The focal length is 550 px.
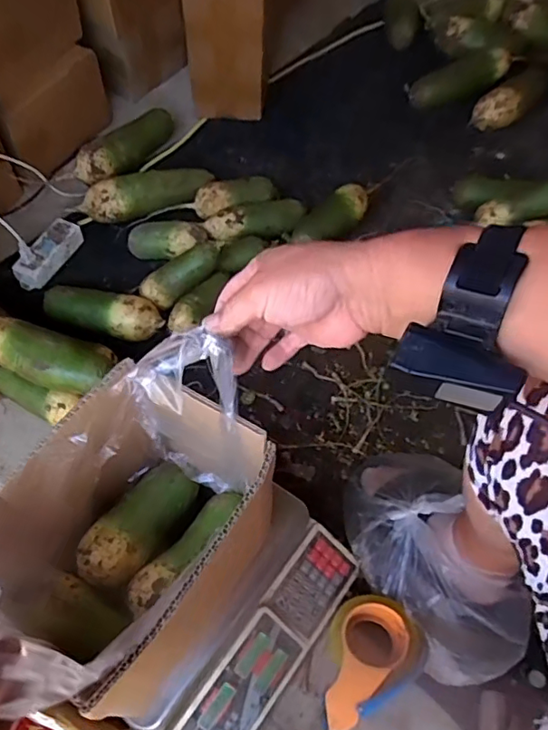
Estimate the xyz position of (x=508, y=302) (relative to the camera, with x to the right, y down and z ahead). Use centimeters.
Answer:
(12.6, -3.1, 32.2)

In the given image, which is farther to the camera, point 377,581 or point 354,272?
point 377,581

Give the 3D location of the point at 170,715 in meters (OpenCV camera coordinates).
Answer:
(-0.110, 0.378, 0.531)

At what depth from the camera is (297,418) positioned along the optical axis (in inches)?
33.20

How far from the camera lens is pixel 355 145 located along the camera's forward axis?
3.617 ft

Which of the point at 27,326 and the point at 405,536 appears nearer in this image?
the point at 405,536

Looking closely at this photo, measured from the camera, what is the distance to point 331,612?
65.4 centimetres

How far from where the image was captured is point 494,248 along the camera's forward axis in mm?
333

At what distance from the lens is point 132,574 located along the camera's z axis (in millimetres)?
488

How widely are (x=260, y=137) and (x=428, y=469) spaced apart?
714 millimetres

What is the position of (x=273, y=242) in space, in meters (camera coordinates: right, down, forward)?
(-0.006, -0.206, 0.992)

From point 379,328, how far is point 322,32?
44.14 inches

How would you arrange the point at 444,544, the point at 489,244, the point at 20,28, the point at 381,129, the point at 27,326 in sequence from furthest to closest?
the point at 381,129 → the point at 20,28 → the point at 27,326 → the point at 444,544 → the point at 489,244

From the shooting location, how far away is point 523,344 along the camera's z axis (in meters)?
0.326

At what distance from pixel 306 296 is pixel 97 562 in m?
0.319

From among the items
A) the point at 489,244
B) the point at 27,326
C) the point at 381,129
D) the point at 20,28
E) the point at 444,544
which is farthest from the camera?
the point at 381,129

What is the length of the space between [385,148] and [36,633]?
3.285 feet

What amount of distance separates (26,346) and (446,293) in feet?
2.002

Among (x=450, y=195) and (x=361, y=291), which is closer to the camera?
(x=361, y=291)

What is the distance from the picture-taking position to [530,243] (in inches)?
12.91

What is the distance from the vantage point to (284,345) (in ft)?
1.484

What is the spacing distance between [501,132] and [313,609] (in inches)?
35.81

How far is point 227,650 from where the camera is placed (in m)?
0.586
